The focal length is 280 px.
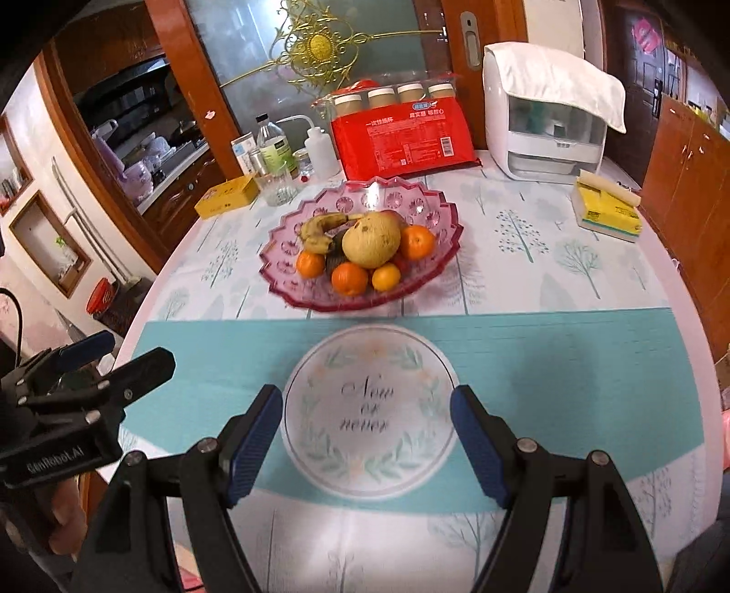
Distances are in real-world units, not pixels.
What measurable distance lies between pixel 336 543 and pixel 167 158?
1901 mm

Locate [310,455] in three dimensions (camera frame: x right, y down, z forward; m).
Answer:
(-0.060, 0.152, 0.268)

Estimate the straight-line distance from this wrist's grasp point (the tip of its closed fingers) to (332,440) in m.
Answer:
0.179

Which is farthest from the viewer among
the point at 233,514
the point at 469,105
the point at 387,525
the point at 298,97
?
the point at 298,97

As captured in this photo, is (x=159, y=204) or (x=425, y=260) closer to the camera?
(x=425, y=260)

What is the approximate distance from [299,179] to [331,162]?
104mm

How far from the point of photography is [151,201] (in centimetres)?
106.2

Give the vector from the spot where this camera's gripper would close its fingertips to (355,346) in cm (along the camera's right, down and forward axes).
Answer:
(-1.4, 0.3, 20.7)

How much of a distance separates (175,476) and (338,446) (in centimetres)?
22.9

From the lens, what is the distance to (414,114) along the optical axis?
1.446 feet

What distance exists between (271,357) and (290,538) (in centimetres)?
22.9

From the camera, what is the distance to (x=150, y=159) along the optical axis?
1.070 m

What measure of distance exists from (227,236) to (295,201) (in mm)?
176

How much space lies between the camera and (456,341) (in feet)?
1.022

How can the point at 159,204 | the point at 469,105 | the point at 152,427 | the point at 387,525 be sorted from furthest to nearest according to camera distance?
the point at 159,204 > the point at 469,105 > the point at 152,427 > the point at 387,525

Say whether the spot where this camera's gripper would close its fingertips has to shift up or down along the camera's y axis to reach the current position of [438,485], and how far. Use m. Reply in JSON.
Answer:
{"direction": "down", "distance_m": 0.130}

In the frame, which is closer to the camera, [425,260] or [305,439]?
[305,439]

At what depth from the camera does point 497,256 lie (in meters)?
0.371

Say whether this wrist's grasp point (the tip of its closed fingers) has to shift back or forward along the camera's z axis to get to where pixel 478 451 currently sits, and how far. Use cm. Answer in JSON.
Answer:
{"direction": "back", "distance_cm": 4.7}

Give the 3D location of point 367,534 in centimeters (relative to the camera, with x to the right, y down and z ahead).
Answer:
(0.1, 21.5, 20.9)

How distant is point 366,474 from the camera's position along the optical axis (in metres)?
0.247

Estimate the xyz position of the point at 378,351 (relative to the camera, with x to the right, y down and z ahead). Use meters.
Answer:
(0.014, 0.044, 0.326)

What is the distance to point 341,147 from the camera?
1.579 feet

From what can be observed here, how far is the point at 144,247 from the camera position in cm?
103.4

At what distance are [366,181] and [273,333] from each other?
0.944ft

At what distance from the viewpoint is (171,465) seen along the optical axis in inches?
2.53
